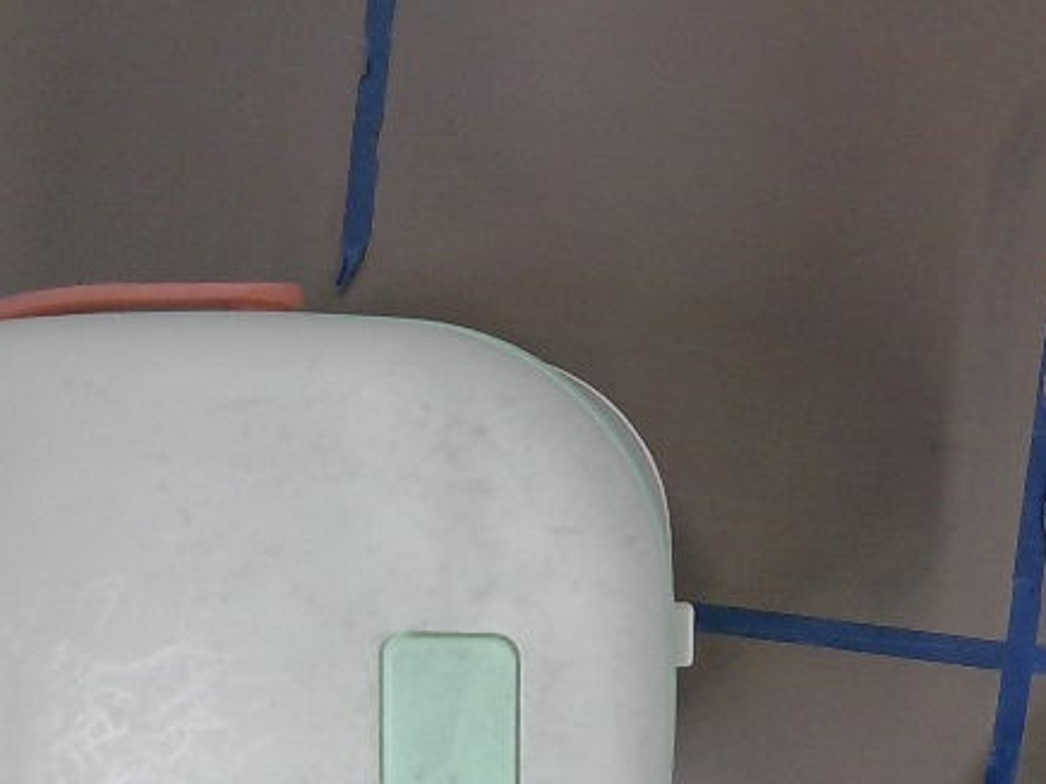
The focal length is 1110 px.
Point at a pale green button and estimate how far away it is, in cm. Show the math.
Pixel: (449, 682)
Endpoints: (382, 752), (517, 752)
Span in pixels = 517 - 382 = 135 px
Real span ~ 2.5 cm
Depth = focal length * real span / span in pixels = 1110 * 2.5 / 135 = 20.6 cm
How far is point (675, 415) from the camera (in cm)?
38.6
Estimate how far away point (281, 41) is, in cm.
38.8
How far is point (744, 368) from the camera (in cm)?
38.3
